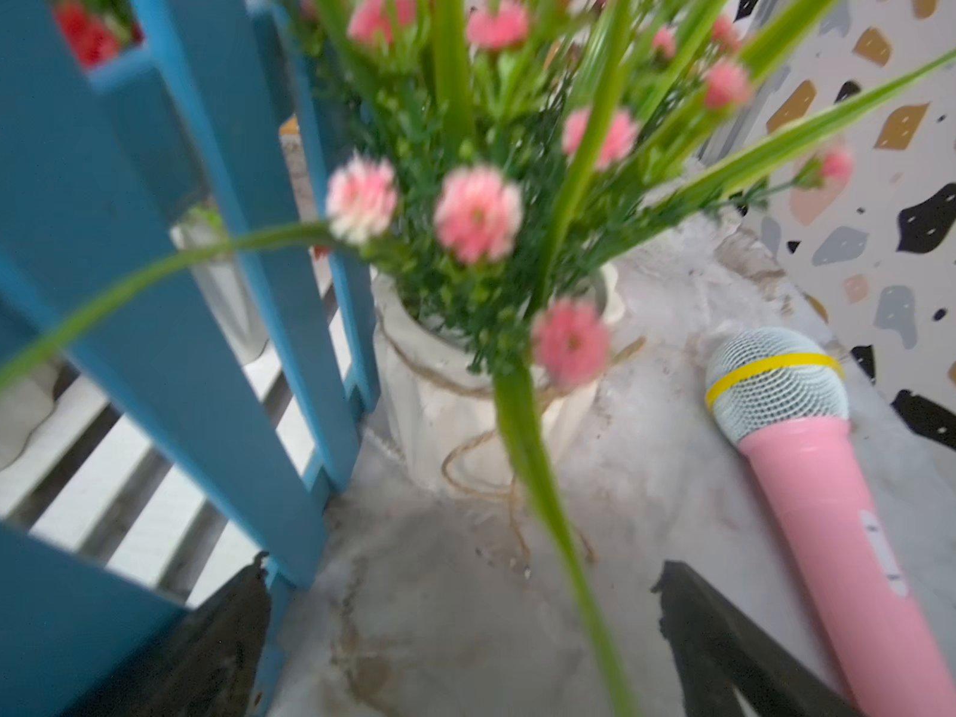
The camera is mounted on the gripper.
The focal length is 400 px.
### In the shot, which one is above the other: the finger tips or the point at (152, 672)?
The finger tips

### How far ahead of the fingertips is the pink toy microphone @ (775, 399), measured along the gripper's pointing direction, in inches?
3.1 inches

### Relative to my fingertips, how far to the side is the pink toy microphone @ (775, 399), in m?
Right: 0.125 metres

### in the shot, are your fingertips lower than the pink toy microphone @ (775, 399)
Yes

